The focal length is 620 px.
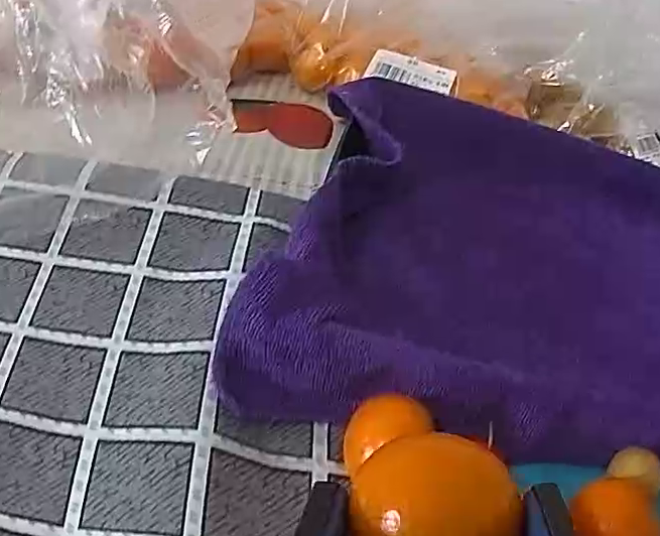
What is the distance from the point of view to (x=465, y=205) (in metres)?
0.33

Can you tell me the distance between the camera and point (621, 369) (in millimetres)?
261

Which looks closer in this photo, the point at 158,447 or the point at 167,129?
the point at 158,447

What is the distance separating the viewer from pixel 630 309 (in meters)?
0.29

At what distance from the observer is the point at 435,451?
0.11m

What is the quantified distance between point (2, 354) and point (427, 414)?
0.16 metres

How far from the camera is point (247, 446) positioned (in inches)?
8.17

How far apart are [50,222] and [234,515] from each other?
0.530 feet

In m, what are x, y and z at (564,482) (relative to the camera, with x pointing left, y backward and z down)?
(-0.089, -0.214, 0.081)

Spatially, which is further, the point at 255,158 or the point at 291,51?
the point at 291,51

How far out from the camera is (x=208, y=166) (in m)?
0.33

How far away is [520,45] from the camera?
422 mm

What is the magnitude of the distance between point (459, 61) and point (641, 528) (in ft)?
1.06

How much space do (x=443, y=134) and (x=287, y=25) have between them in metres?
0.15

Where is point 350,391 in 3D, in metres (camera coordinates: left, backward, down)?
(-0.007, -0.211, 0.042)

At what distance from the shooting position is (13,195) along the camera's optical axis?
27.0 centimetres

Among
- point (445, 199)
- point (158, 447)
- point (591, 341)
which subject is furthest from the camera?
point (445, 199)

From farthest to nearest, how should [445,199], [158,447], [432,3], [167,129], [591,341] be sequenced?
[432,3] > [445,199] > [167,129] > [591,341] > [158,447]

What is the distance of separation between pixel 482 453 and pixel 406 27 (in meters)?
0.36

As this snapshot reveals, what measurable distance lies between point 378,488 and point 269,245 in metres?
0.18

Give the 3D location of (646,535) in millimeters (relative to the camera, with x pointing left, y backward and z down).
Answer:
(-104, -173, 89)

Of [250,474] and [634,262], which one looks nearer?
[250,474]

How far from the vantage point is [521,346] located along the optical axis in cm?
26.0
